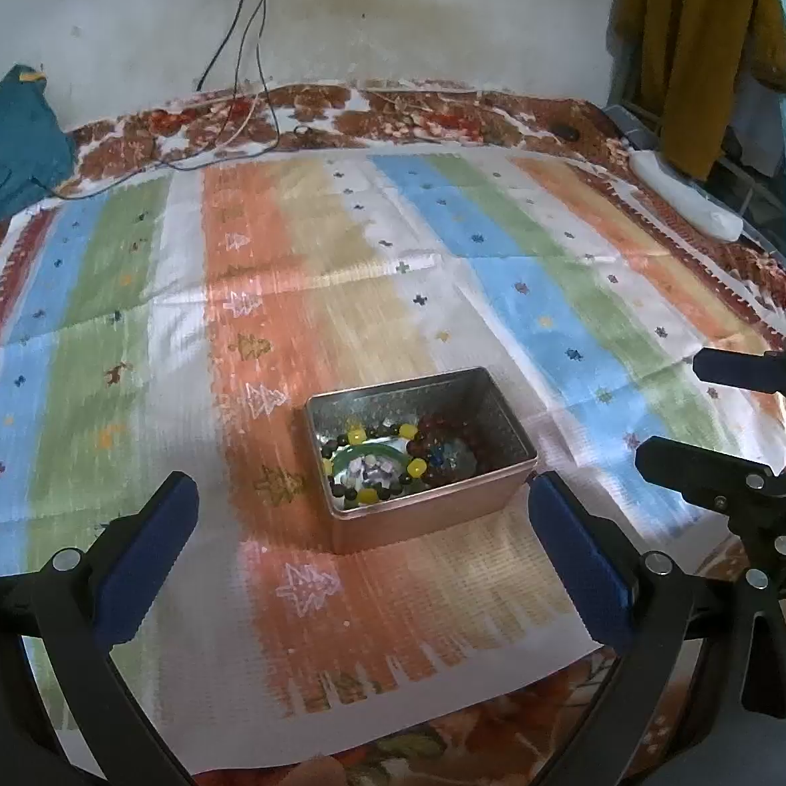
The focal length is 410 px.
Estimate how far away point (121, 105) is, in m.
0.789
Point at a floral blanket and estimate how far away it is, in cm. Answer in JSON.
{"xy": [421, 107], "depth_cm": 90.5}
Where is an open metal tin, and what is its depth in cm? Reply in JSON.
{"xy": [495, 417], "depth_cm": 29.4}
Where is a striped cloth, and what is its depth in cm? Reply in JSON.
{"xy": [288, 257], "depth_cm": 49.3}
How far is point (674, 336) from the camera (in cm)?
45.7
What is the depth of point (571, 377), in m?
0.389
